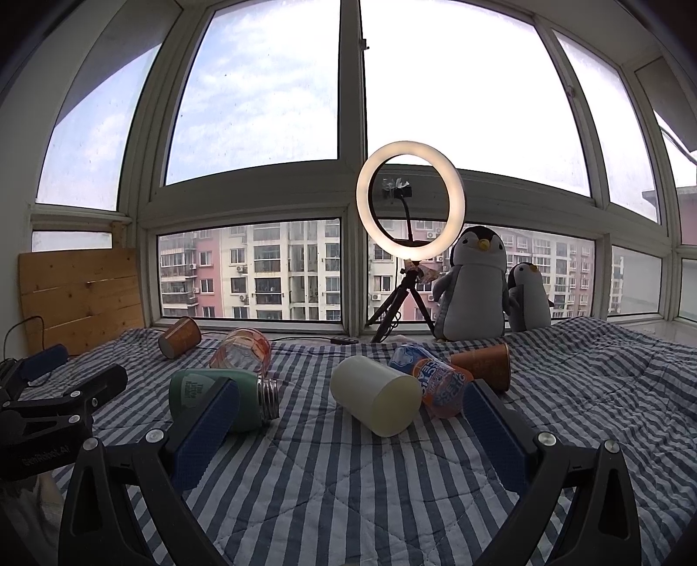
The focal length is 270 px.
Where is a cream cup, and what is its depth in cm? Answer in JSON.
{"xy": [376, 394], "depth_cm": 24.8}
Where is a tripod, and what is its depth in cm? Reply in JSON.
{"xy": [410, 209], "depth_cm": 59.0}
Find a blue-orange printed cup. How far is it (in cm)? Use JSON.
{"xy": [440, 383], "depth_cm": 27.7}
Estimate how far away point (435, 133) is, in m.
0.620
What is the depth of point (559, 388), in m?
0.299
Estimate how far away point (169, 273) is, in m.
0.740
